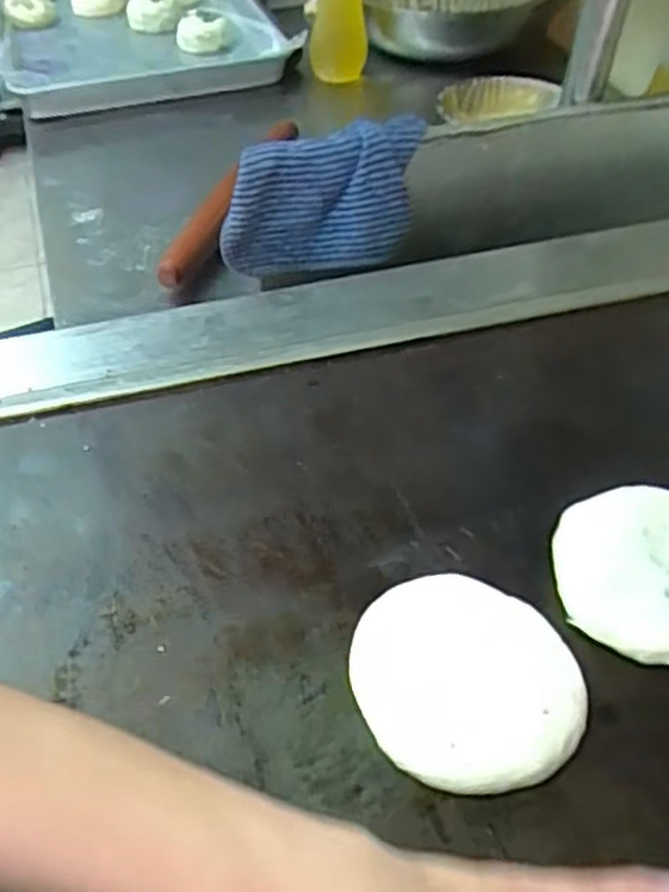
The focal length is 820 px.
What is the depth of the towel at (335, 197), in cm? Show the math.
Edge pixels: (223, 221), (409, 221)
Real size ≈ 16.8 cm
Size in the image = 409 - 223 = 186 px
Distance from the camera = focal length · real size / size in the image = 820 · 16.8 / 186 = 74.1 cm
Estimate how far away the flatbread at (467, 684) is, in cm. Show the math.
Edge pixels: (349, 684), (586, 684)
Real size ≈ 12.5 cm
Size in the image = 586 - 349 = 237 px
Distance from the camera = focal length · real size / size in the image = 820 · 12.5 / 237 = 43.2 cm
